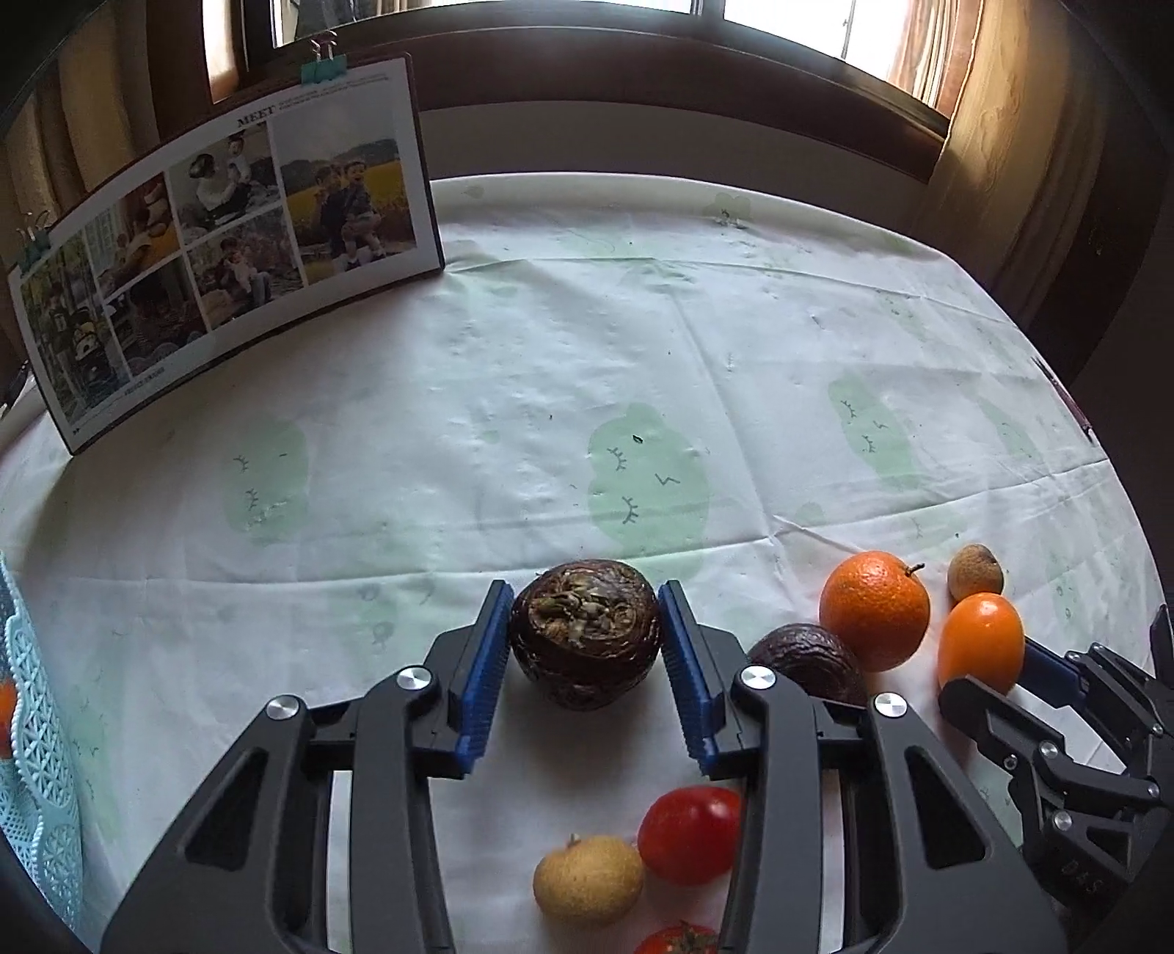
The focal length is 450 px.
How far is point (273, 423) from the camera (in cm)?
16.8
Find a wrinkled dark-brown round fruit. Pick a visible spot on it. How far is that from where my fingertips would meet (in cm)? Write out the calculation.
Where the fingertips would meet: pixel (581, 598), depth ~ 13.1 cm
Wrinkled dark-brown round fruit: pixel (585, 633), depth ~ 10.2 cm
Ahead = object depth - fingertip depth = 10.2 - 13.1 = -2.9 cm
Right of the fingertips ~ 0.1 cm
Down from the fingertips ~ 0.1 cm
Total distance = sqrt(ahead**2 + right**2 + down**2) = sqrt((-2.9)**2 + 0.1**2 + 0.1**2) = 2.9 cm
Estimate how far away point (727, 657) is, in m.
0.086
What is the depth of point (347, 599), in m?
0.128
